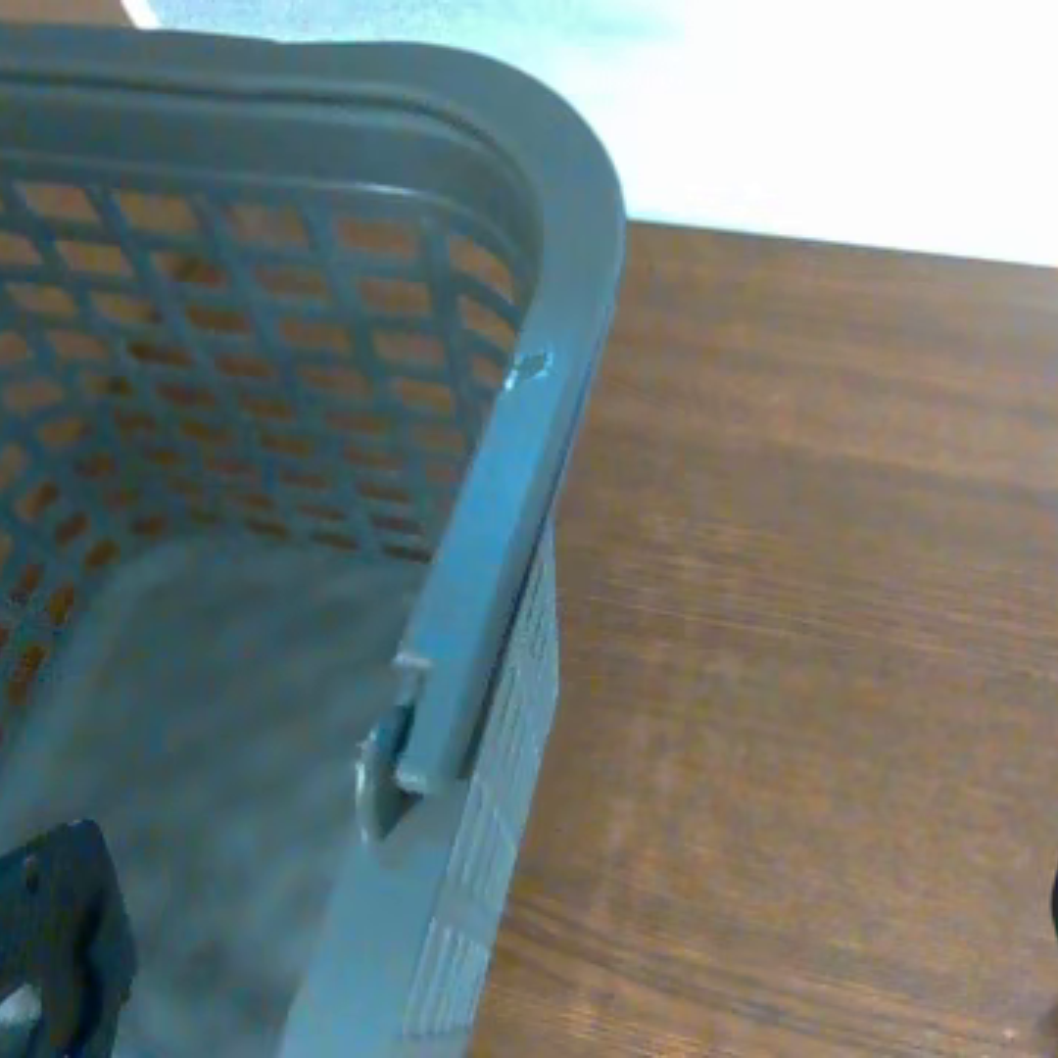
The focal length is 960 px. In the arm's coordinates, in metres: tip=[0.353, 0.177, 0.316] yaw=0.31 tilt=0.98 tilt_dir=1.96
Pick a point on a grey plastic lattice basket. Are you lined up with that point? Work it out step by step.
Grey plastic lattice basket: pixel (110, 292)
Spot straight below the gripper: (681, 1023)
Error right in the image ≈ -0.178 m
Error up in the image ≈ 0.209 m
Image right, in the arm's axes = (cos(yaw), sin(yaw)) = (cos(0.31), sin(0.31)) = (0.952, 0.305)
Image up, in the arm's axes = (-sin(yaw), cos(yaw)) = (-0.305, 0.952)
Move = error right · image right + error up · image up = -0.178 · (0.952, 0.305) + 0.209 · (-0.305, 0.952) = (-0.233, 0.145) m
Goal = tip + move = (0.353, 0.177) + (-0.233, 0.145) = (0.120, 0.322) m
Distance to move = √((-0.233)² + 0.145²) = 0.274 m
Lined up (within 0.02 m)? 0.274 ≥ 0.02, so no
